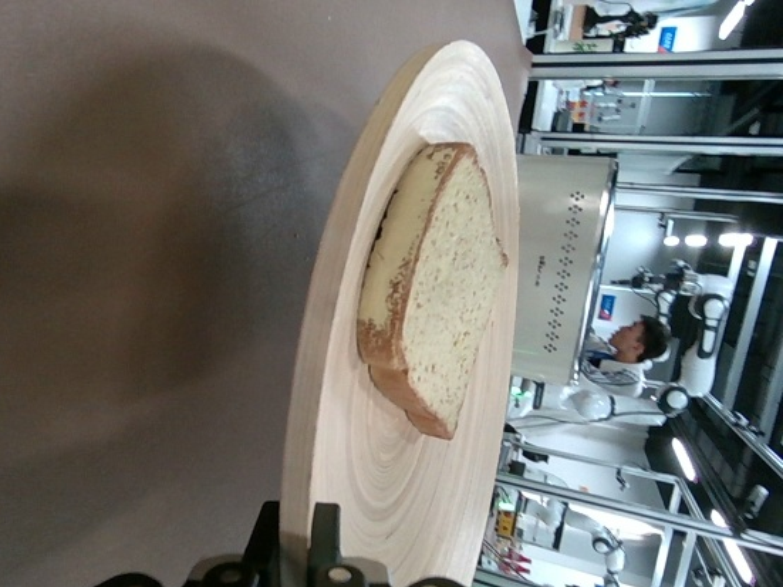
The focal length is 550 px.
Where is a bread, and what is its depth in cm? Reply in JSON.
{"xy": [436, 263], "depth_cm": 18.7}
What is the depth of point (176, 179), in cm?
20.7
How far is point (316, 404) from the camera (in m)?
0.128
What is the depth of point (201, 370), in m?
0.242
